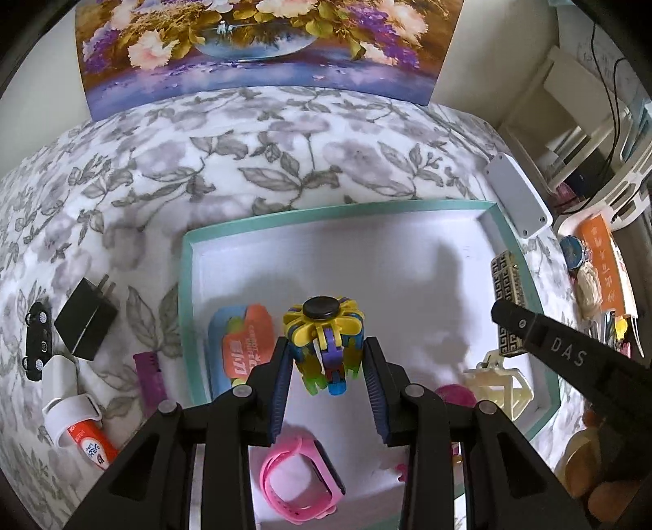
In camera depth, does carrying the floral cloth located at [241, 153] to the many-coloured plastic fidget toy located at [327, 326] take it farther from the lens or closer to the lens? -> closer
Fingers open to 6 centimetres. Is the many-coloured plastic fidget toy too wide for them? -> nope
If the many-coloured plastic fidget toy were slid to the floral cloth located at [241, 153], which way would it move in the image, down or up? -> up
